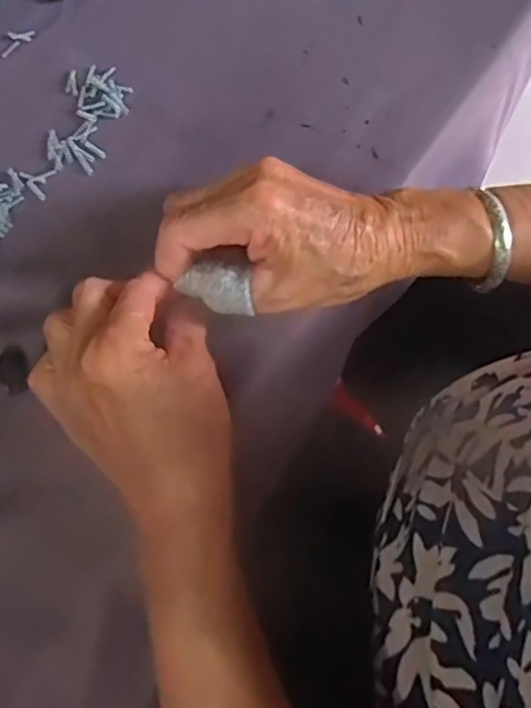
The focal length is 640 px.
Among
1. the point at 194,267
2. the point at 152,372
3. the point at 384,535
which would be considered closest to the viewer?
the point at 152,372

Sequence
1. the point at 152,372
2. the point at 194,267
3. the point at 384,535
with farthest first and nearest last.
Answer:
the point at 384,535, the point at 194,267, the point at 152,372

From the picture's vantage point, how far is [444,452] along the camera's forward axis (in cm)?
37.7

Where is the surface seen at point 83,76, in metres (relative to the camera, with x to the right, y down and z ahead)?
(-0.120, -0.183, 0.385)

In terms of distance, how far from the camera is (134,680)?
0.341 meters

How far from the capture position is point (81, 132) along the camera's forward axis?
374mm

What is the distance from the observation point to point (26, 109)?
1.238ft

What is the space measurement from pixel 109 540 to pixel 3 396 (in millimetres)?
90

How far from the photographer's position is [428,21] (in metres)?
0.404

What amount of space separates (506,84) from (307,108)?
0.142 metres

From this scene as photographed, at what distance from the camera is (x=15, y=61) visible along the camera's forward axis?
38.7 centimetres

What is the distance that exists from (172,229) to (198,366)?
0.067 meters

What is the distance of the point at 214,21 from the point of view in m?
0.390

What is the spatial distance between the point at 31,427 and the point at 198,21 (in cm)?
27.4

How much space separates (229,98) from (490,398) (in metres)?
0.235

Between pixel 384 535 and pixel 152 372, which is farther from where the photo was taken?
pixel 384 535

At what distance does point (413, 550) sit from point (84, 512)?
0.167m

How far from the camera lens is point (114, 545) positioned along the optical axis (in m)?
0.331

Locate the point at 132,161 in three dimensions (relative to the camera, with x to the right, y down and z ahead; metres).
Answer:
(-0.083, -0.121, 0.373)

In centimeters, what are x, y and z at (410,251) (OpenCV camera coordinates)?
(7.1, -5.4, 31.3)

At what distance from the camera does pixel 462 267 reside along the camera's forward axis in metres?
0.319
